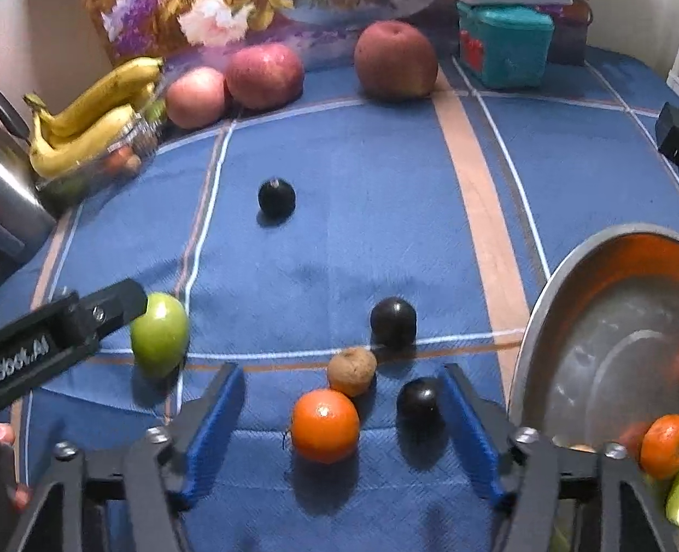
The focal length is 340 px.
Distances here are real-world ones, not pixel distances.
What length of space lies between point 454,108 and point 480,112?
2.3cm

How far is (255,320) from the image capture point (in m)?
0.198

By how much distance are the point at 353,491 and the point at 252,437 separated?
0.205 ft

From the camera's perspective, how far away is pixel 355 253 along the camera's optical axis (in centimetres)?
20.7

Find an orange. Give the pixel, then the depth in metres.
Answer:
(325,425), 0.136 metres

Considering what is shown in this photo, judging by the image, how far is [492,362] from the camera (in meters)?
0.162

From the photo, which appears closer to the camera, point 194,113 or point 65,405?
point 65,405

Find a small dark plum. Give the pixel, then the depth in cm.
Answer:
[419,398], 14.2 cm

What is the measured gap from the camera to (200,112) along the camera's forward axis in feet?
0.952

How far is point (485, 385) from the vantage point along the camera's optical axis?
15.7cm

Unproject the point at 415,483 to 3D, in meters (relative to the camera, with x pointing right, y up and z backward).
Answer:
(0.038, -0.103, -0.141)

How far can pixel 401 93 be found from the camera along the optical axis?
25.6 centimetres

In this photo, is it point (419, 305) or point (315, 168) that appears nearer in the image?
point (419, 305)

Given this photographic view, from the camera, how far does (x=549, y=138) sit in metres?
0.225

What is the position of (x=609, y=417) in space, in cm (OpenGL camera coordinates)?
(15.3, -7.9, -13.1)

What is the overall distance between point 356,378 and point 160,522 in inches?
4.63

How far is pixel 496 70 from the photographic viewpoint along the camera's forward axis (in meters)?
0.247

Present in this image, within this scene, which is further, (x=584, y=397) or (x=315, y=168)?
(x=315, y=168)

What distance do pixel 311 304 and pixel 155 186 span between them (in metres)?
0.211
